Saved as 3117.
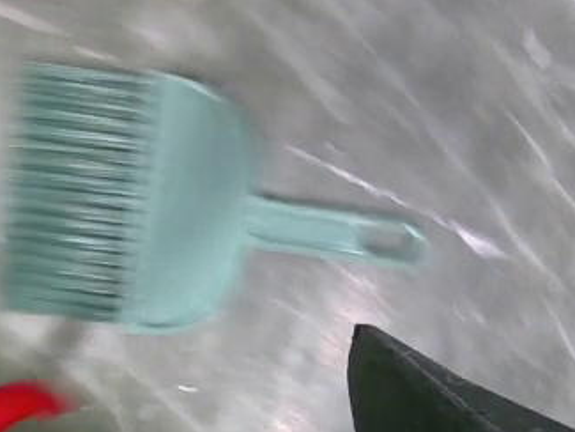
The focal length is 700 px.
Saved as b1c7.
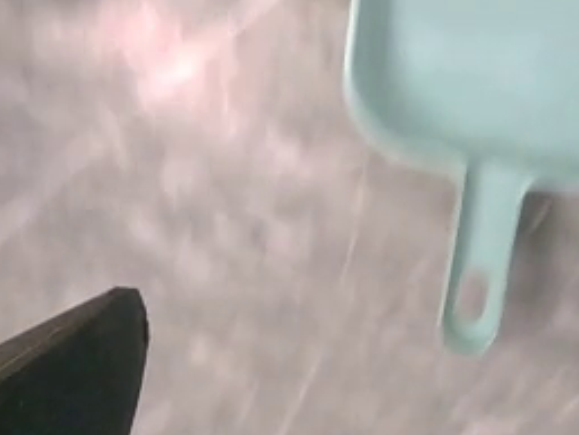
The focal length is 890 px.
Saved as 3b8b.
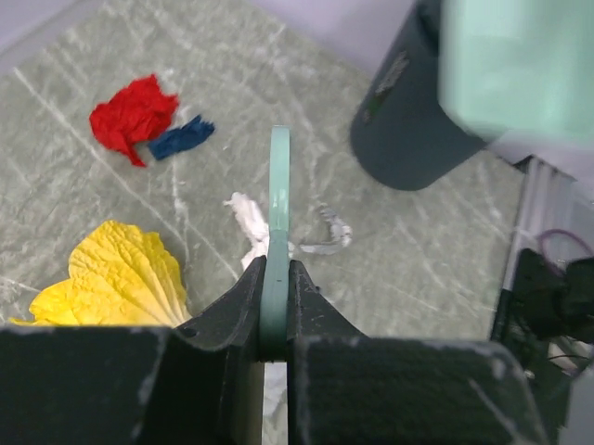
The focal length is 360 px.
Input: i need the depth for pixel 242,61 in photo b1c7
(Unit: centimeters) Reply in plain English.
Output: It's 41.0cm away.
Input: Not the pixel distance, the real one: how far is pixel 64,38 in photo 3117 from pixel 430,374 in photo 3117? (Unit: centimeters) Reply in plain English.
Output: ~25.3cm
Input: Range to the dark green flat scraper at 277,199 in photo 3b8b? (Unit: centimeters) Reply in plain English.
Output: Looks like 17.1cm.
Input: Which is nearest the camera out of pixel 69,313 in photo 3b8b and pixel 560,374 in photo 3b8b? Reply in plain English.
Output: Pixel 69,313 in photo 3b8b sits closer.
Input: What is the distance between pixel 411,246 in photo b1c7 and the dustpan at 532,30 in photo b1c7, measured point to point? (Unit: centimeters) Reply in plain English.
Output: Somewhere around 11.5cm.
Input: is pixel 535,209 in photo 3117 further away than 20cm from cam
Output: Yes.
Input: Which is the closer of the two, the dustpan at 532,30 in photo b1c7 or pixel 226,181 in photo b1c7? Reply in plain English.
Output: That would be the dustpan at 532,30 in photo b1c7.
